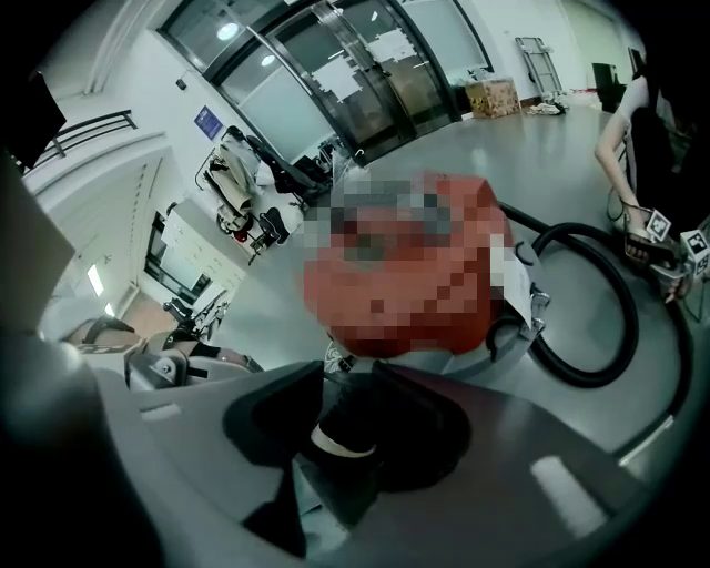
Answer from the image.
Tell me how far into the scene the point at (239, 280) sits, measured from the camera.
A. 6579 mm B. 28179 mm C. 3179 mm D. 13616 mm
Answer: C. 3179 mm
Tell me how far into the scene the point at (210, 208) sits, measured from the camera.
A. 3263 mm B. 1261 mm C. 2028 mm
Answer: C. 2028 mm
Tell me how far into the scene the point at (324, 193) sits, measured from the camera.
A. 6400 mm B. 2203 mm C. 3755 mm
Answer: B. 2203 mm
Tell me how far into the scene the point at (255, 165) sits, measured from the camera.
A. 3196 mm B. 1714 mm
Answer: B. 1714 mm
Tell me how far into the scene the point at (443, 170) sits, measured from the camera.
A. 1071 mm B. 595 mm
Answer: A. 1071 mm
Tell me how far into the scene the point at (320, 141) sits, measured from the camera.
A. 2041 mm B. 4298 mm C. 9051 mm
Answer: A. 2041 mm
